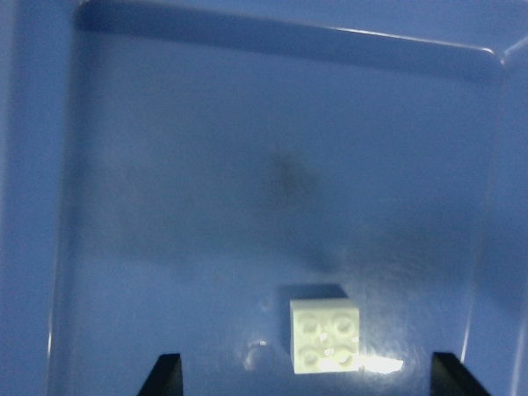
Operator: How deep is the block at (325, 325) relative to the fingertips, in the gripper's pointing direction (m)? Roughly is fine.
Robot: Around 0.05 m forward.
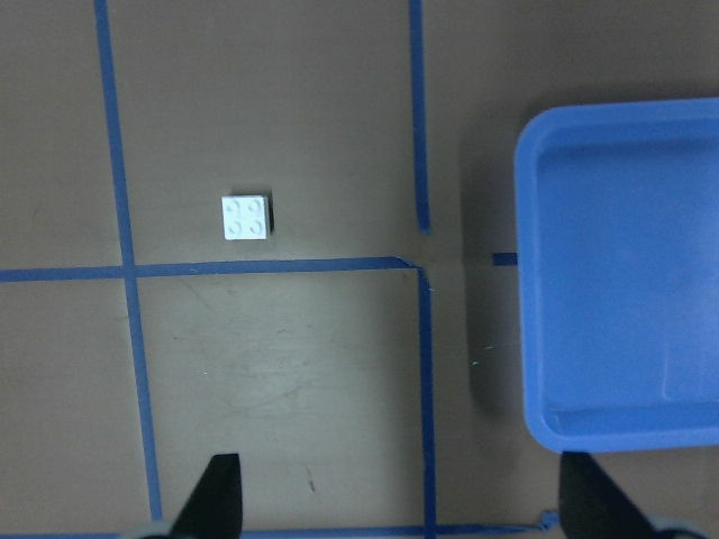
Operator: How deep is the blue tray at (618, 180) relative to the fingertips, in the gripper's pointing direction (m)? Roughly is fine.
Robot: Around 0.27 m forward.
